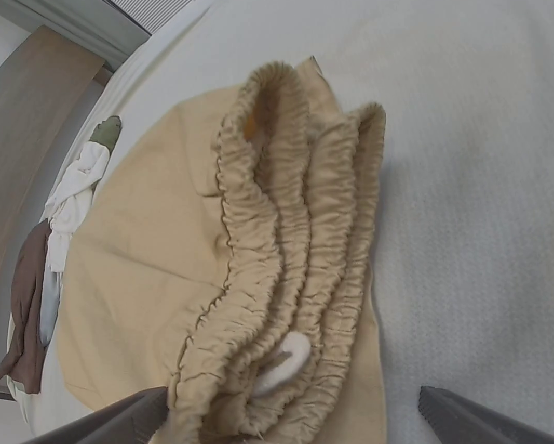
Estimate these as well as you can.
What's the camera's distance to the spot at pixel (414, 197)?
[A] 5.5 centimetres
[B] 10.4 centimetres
B
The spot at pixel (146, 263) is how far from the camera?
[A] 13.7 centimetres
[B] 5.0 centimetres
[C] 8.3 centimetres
A
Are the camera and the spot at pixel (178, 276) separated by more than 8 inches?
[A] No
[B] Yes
A
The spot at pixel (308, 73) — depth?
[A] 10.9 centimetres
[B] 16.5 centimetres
B
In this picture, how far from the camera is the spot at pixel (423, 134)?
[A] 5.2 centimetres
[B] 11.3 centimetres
B
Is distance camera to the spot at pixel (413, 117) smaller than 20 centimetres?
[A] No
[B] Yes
B
